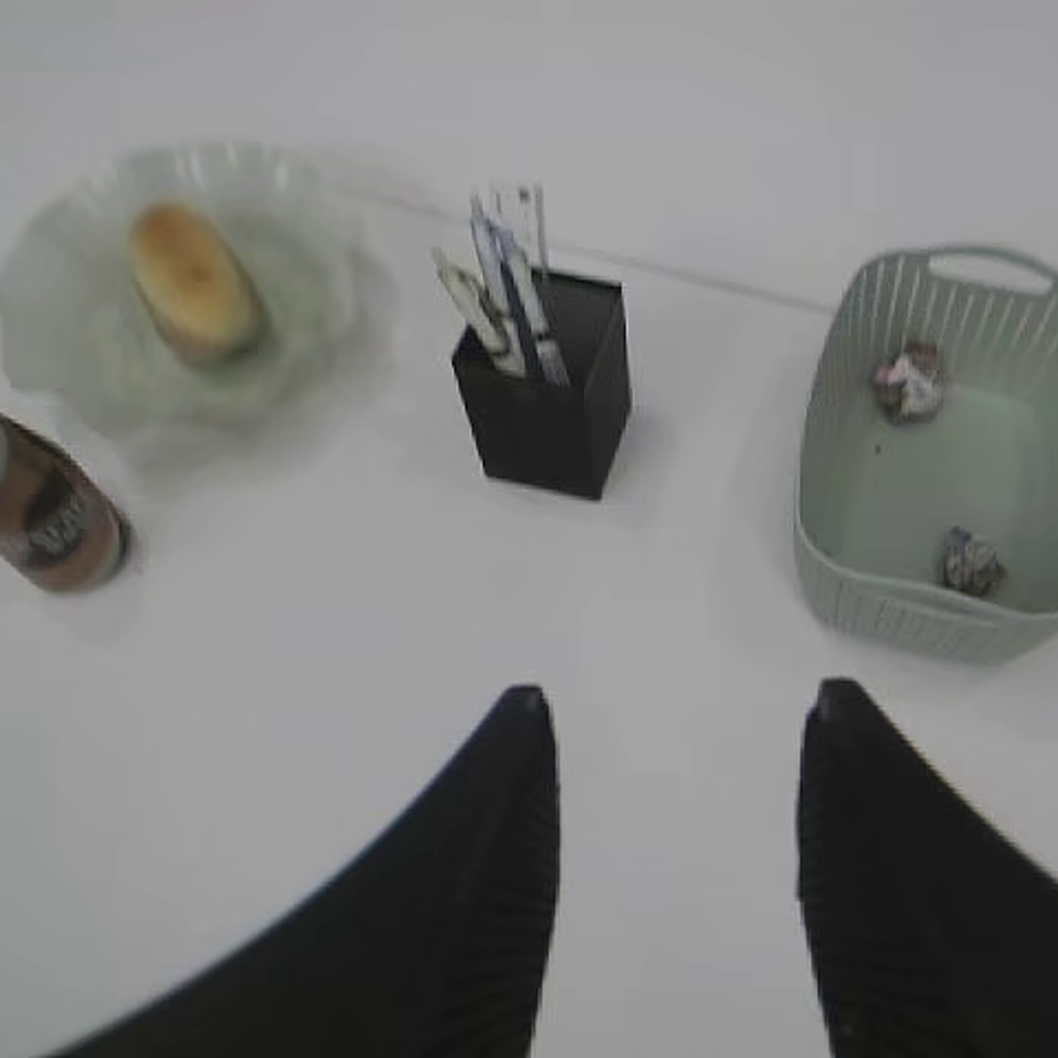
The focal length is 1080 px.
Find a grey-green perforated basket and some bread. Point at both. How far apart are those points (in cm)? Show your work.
Grey-green perforated basket: at (1017, 463), depth: about 63.8 cm
Bread: at (199, 296), depth: about 63.3 cm
Offset in the image plane: about 48.7 cm
Depth offset = 63.8 - 63.3 = 0.5 cm
Total distance = sqrt(offset in the image plane^2 + depth offset^2) = sqrt(48.7^2 + 0.5^2) = 48.7 cm
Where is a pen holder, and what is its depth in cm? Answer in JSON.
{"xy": [545, 435], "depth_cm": 58.5}
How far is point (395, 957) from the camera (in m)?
0.07
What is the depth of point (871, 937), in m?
0.09
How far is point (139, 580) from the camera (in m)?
0.62
